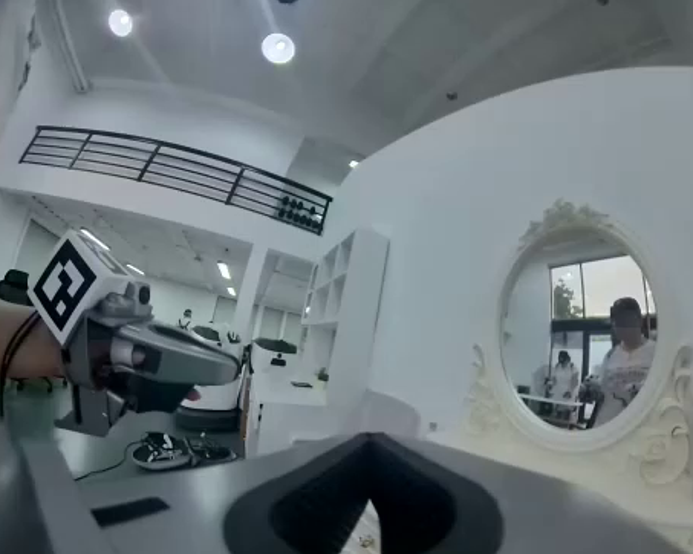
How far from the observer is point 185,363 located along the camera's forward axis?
155 mm

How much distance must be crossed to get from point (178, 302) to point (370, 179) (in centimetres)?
513.4

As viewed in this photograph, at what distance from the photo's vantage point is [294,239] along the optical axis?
135.94 inches

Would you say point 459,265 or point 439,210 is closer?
point 459,265

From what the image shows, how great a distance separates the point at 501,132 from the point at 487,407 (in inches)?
50.33

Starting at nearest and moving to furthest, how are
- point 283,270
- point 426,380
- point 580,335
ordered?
point 580,335, point 426,380, point 283,270

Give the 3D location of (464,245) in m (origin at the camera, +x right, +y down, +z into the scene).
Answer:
(0.526, -0.156, 0.969)

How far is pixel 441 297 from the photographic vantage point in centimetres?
99.0

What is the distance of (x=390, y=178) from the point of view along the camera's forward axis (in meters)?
2.033

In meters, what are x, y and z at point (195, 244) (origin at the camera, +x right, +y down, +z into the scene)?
(-2.504, -0.609, 3.572)

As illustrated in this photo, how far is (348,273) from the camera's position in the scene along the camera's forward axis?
1.419 meters

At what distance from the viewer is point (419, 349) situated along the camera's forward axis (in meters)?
0.994

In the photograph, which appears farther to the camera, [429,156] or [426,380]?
[429,156]

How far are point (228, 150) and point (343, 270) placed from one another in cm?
370.9

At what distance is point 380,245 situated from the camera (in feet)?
5.141

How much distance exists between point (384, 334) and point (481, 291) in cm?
64.3

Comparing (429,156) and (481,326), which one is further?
(429,156)

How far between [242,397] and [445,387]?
2.083 metres

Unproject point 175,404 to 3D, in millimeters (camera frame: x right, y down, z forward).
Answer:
(-163, 110, 169)

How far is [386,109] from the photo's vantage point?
160.87 inches

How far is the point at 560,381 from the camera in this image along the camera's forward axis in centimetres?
43.3

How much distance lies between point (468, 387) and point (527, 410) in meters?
0.240

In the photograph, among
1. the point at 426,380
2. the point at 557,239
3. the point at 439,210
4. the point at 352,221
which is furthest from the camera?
the point at 352,221
